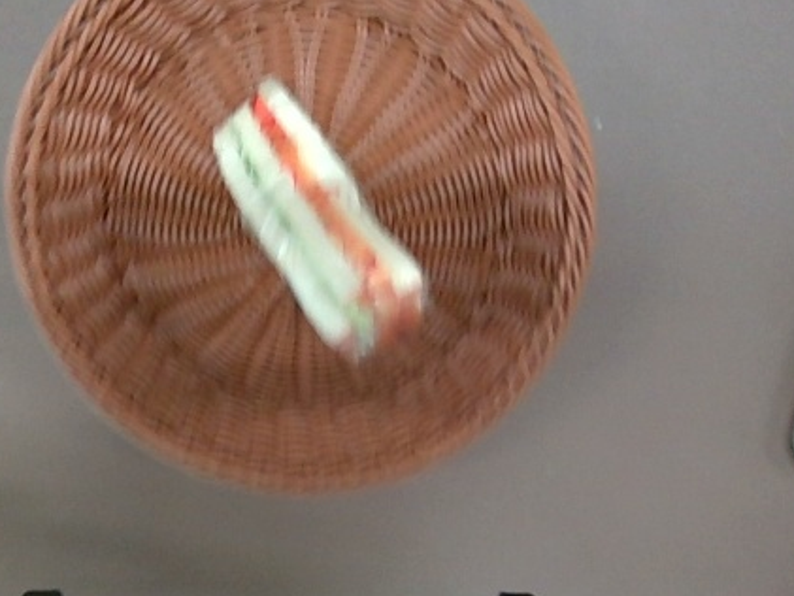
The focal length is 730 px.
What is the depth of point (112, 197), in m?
0.40
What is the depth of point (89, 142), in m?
0.38
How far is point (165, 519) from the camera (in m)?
0.49
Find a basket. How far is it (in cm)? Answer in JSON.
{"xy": [112, 359], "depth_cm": 40.6}
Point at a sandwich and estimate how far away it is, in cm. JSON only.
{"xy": [317, 217], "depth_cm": 32.1}
